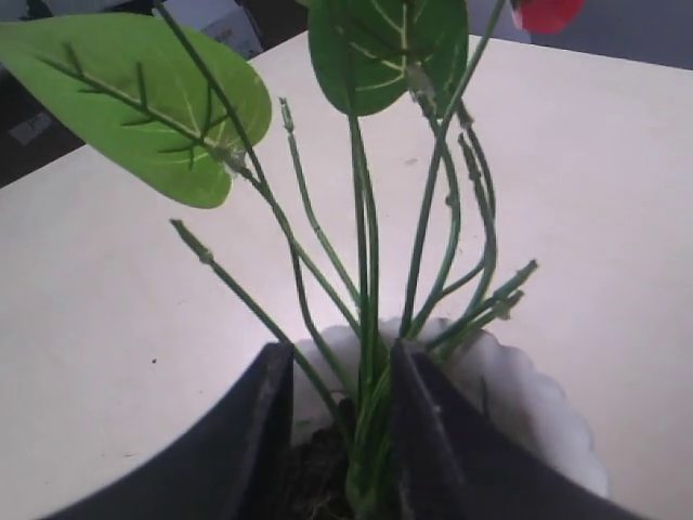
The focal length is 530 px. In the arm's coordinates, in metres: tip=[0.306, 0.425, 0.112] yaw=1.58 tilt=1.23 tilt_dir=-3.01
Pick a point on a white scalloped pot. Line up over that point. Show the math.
White scalloped pot: at (541, 416)
Spot straight below the gripper: below the image
Offset right in the image ≈ 0.043 m
Offset up in the image ≈ 0.014 m
Image right, in the arm's axes = (cos(yaw), sin(yaw)) = (cos(1.58), sin(1.58)) = (-0.009, 1.000)
Image up, in the arm's axes = (-sin(yaw), cos(yaw)) = (-1.000, -0.009)
Move = offset right · image right + offset up · image up = 0.043 · (-0.009, 1.000) + 0.014 · (-1.000, -0.009) = (-0.014, 0.043) m
Goal = tip + move = (0.306, 0.425) + (-0.014, 0.043) = (0.292, 0.468) m
Length of the move = √((-0.014)² + 0.043²) = 0.045 m
Lined up before moving (within 0.02 m)? 0.045 ≥ 0.02, so no
